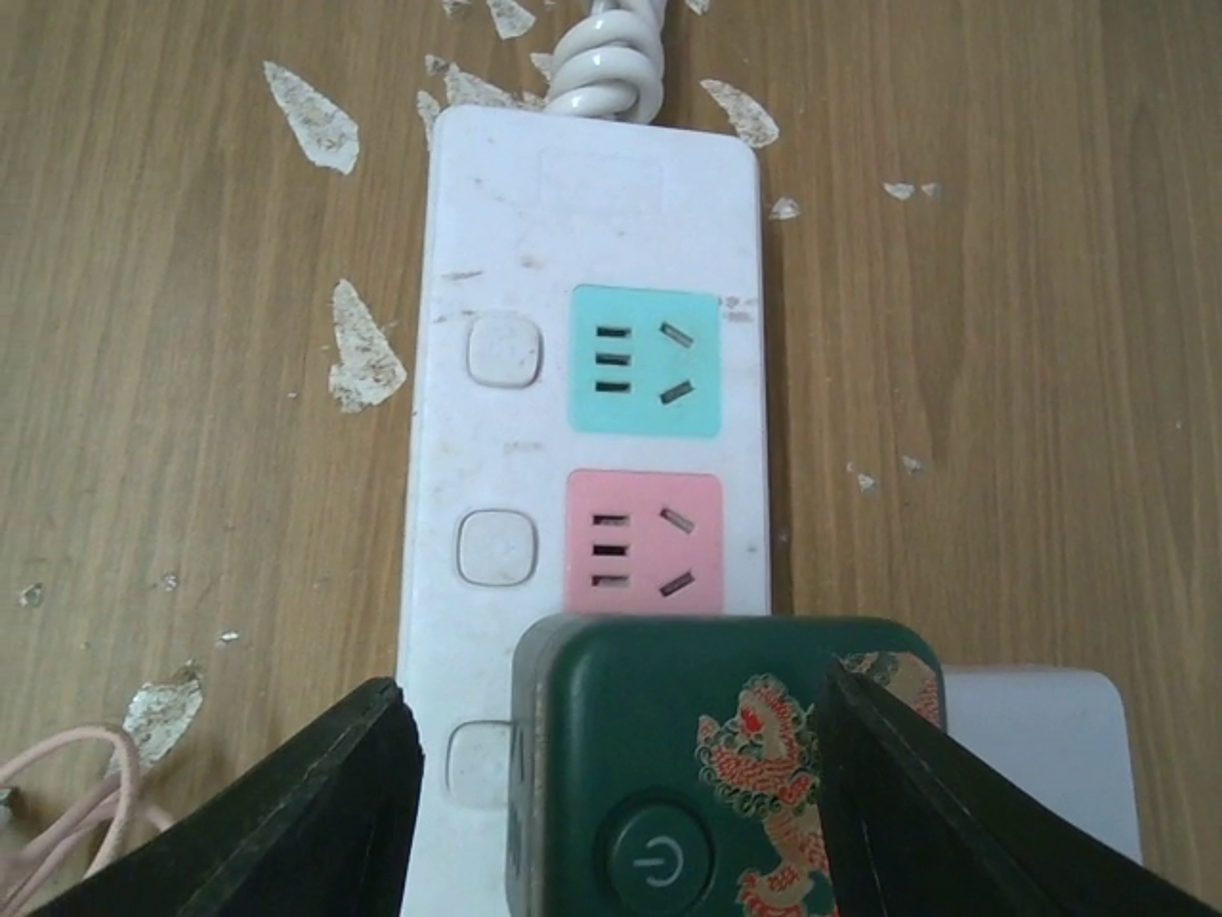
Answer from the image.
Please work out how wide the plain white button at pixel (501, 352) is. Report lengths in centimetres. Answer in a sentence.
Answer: From the image, the width of the plain white button at pixel (501, 352) is estimated at 1.6 centimetres.
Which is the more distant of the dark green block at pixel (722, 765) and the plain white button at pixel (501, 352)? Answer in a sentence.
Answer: From the camera's viewpoint, the farther of the dark green block at pixel (722, 765) and the plain white button at pixel (501, 352) is the plain white button.
